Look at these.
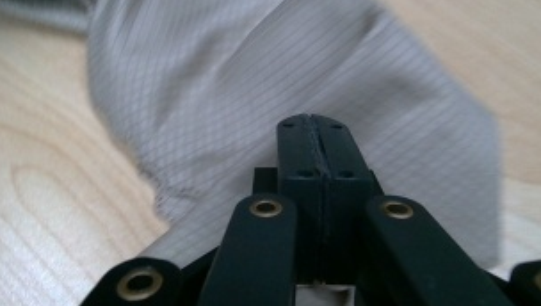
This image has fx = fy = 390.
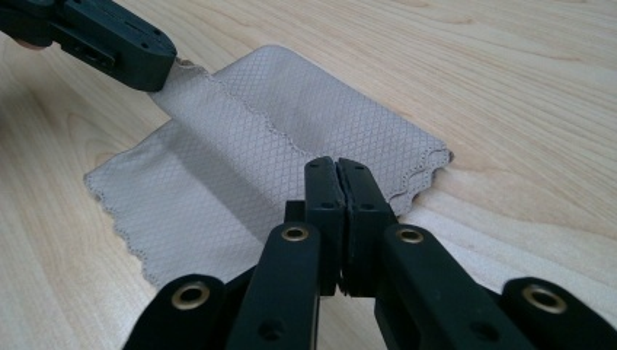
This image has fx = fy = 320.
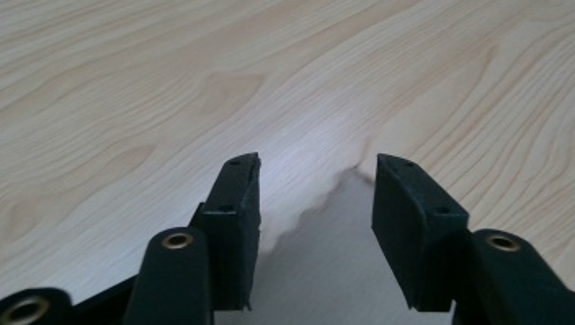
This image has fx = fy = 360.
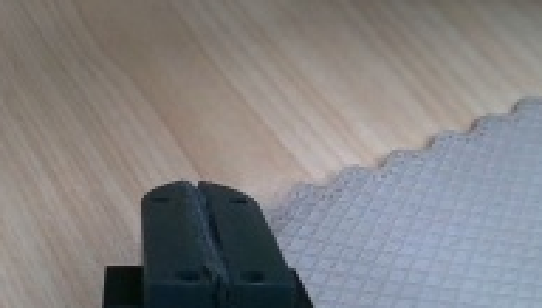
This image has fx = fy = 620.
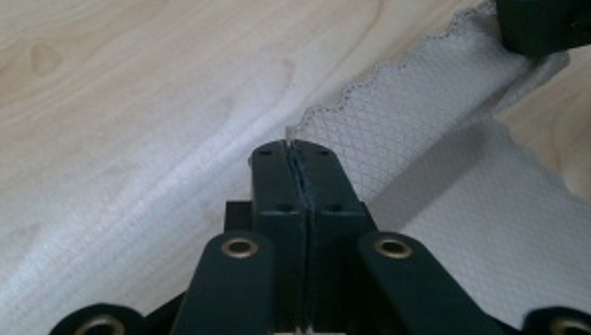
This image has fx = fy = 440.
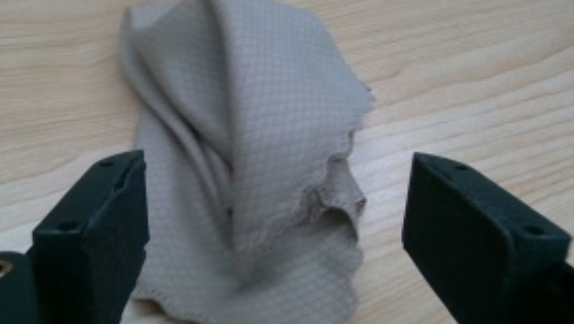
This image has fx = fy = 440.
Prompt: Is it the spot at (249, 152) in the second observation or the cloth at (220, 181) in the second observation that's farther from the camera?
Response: The cloth at (220, 181) in the second observation is farther.

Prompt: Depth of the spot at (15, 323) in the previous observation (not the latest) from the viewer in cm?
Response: 12.1 cm, roughly.

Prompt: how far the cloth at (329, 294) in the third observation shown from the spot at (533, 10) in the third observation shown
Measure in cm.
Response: Around 23.9 cm.

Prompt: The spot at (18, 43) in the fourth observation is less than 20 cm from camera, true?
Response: yes

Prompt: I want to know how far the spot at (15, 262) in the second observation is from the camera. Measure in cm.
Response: The camera is 14.2 cm from the spot at (15, 262) in the second observation.

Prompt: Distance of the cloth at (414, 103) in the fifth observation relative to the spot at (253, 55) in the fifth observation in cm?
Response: Around 7.9 cm.

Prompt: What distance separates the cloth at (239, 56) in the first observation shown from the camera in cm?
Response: Estimated at 12.7 cm.

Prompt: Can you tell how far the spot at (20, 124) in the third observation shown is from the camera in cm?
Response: Roughly 16.0 cm from the viewpoint.

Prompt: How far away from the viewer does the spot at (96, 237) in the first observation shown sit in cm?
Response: Maybe 11.8 cm.

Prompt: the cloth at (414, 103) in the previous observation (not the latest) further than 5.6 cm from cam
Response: yes

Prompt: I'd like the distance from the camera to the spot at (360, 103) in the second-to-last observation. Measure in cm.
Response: It's about 12.5 cm away.

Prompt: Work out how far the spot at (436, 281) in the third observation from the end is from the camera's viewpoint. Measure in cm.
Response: 12.8 cm.

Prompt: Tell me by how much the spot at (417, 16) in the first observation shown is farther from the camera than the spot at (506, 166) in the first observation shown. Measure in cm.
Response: Something like 2.6 cm.

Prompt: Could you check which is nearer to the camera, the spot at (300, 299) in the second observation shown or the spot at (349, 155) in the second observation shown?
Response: Looks like the spot at (300, 299) in the second observation shown.

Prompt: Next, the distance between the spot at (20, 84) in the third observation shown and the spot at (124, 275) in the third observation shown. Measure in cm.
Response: ~11.2 cm

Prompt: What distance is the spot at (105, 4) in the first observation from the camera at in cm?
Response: Depth: 13.9 cm.

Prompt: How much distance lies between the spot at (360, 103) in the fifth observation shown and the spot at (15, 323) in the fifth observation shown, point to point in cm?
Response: 11.8 cm or so.

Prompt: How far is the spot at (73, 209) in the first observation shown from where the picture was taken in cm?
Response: Somewhere near 12.1 cm.

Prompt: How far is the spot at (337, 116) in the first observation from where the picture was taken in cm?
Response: The spot at (337, 116) in the first observation sits about 10.7 cm away.

